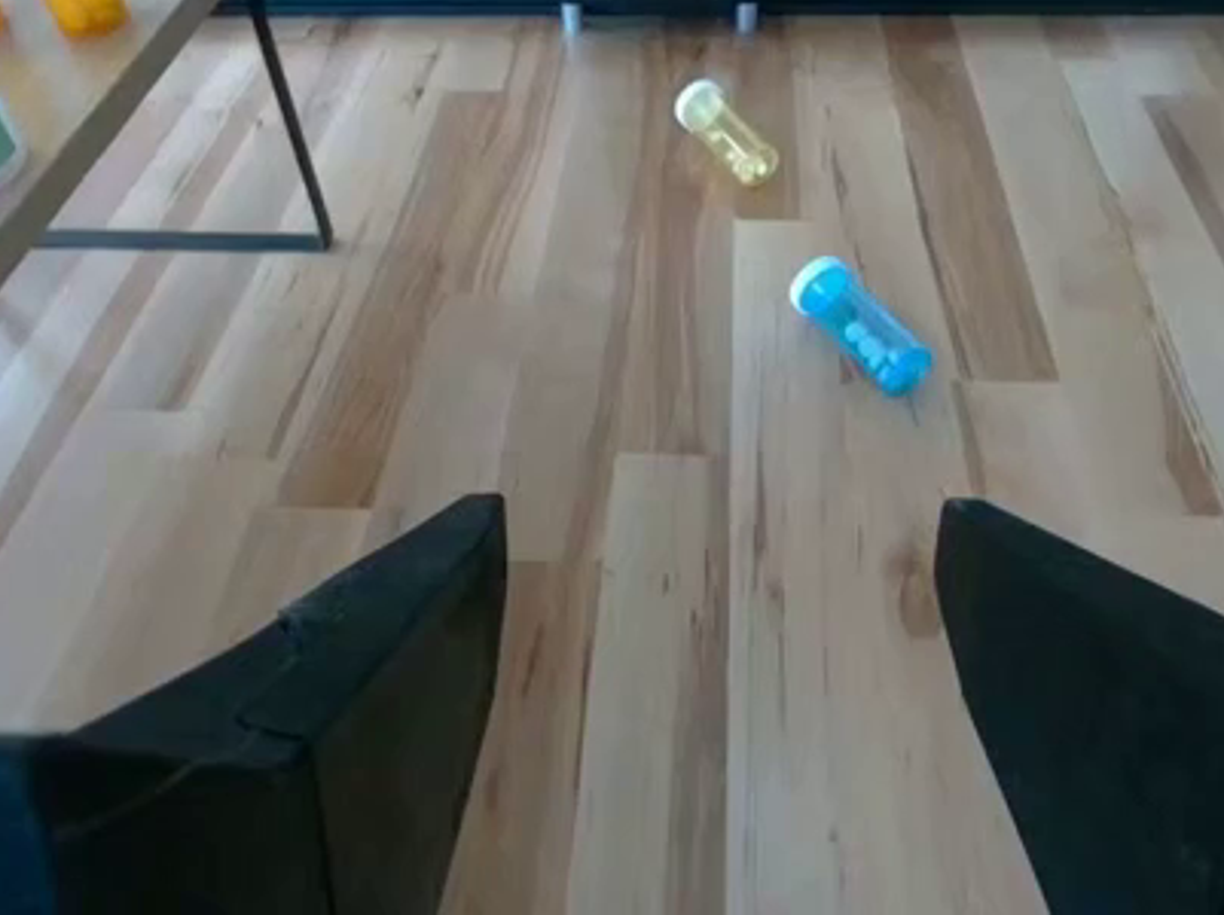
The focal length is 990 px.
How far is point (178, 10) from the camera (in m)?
0.338
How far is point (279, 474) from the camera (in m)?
0.382
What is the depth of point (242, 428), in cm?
39.9
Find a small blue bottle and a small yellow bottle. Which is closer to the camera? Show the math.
Small blue bottle: pixel (883, 349), depth ≈ 39.8 cm
Small yellow bottle: pixel (700, 108), depth ≈ 51.0 cm
Compare the depths: 39.8 < 51.0
Answer: small blue bottle
